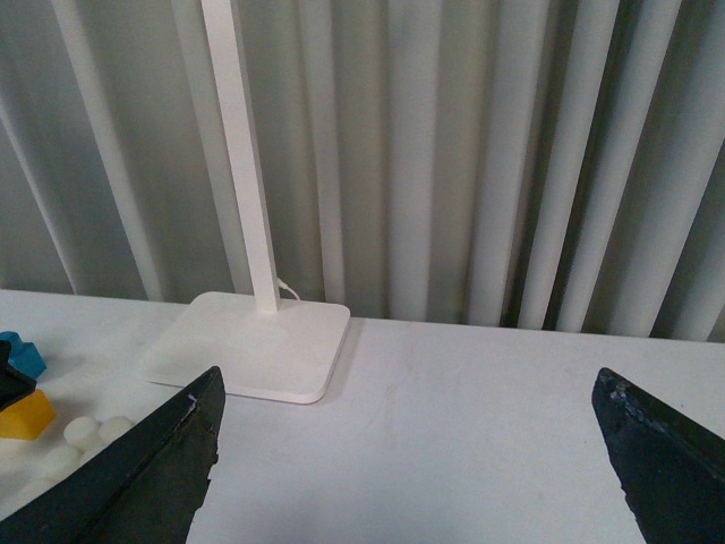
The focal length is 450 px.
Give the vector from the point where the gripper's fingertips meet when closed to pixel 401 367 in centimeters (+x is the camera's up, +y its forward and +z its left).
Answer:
(-8.0, 41.1, -3.6)

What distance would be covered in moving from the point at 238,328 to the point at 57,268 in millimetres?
348

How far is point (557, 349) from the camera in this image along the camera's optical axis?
53.7 cm

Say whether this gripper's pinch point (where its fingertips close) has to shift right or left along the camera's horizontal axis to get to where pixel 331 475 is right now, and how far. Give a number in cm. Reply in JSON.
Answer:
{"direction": "left", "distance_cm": 3.5}

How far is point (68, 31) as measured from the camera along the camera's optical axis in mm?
494

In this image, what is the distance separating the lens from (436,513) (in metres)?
0.357

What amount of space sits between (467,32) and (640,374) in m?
0.413

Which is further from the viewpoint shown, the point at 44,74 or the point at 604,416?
the point at 44,74

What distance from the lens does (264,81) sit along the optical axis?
20.48 inches

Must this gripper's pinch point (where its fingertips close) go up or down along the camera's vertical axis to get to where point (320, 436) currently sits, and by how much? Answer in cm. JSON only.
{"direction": "down", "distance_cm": 12.8}

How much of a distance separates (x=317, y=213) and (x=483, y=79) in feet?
0.831

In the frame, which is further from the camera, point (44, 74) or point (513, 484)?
point (44, 74)

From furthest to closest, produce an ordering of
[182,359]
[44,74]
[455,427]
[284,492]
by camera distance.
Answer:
1. [44,74]
2. [182,359]
3. [455,427]
4. [284,492]

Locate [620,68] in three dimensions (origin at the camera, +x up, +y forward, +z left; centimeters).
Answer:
(20.0, 42.7, -24.6)

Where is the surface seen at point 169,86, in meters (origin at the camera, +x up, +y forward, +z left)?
(0.230, 0.541, 0.234)

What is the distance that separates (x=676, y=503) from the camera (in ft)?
0.251

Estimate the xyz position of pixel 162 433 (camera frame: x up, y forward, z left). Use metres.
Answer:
(-0.026, 0.076, 0.034)

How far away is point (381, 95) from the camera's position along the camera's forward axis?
506 mm

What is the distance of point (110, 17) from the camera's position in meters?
0.503

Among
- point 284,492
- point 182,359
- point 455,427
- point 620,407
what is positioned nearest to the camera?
point 620,407

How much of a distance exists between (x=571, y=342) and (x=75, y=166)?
688mm

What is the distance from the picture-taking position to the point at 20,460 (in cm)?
40.7

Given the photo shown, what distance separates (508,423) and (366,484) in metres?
0.153

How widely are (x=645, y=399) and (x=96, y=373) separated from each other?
1.830 feet

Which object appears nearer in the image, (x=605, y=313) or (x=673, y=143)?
(x=673, y=143)

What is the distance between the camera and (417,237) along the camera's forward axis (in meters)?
0.562

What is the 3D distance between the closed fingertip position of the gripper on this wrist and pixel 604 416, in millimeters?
44
